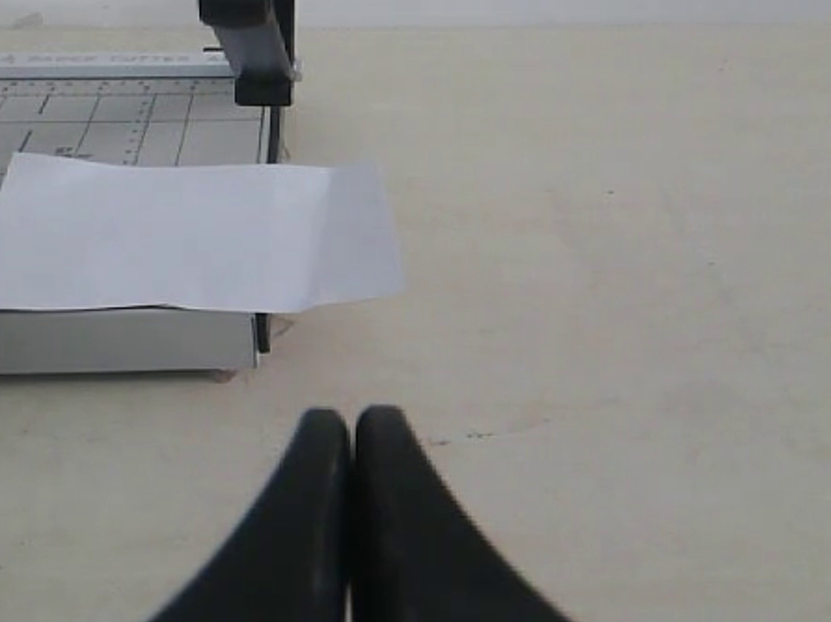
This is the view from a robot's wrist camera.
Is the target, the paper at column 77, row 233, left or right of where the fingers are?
I'd say left.
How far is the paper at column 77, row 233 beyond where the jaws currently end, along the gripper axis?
The paper at column 77, row 233: 0.274 m.
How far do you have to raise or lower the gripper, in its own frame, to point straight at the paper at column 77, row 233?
It's 0.068 m down.
